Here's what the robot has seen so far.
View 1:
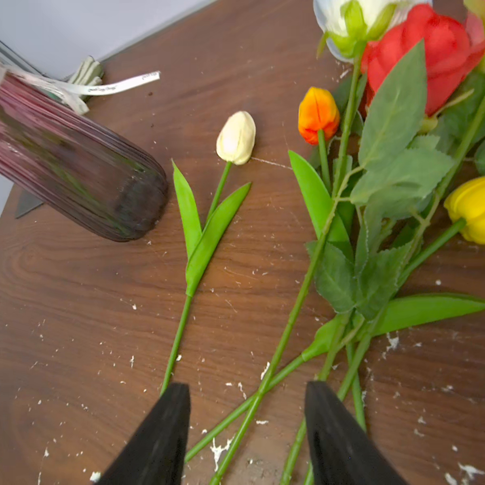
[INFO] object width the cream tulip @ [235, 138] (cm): 3.4
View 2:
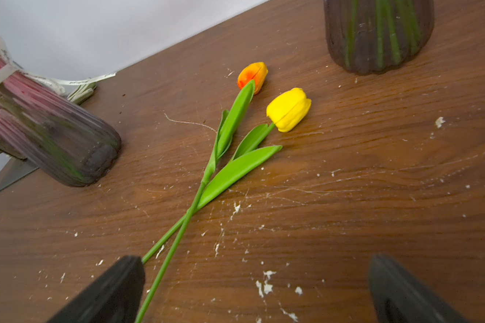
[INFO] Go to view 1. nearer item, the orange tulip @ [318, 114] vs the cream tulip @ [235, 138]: orange tulip
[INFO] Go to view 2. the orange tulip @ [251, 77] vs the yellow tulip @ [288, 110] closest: yellow tulip
